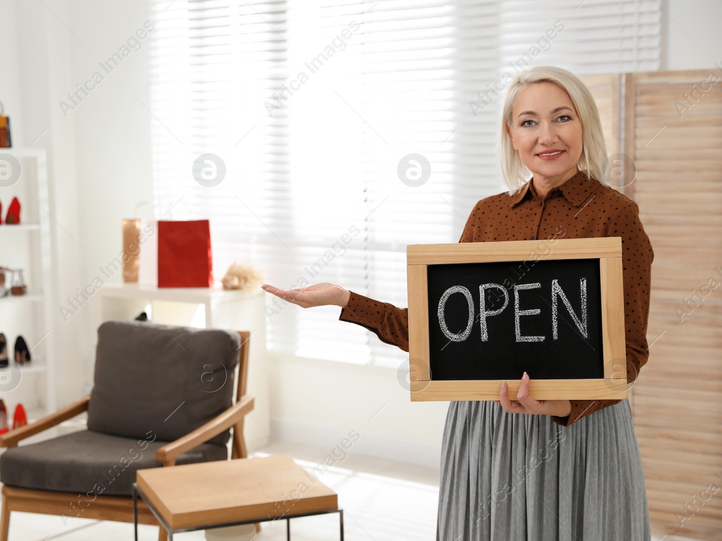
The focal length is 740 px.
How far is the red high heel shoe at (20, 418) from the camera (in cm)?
444.7
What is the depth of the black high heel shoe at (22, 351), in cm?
458.6
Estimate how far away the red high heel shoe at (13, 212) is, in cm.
450.4
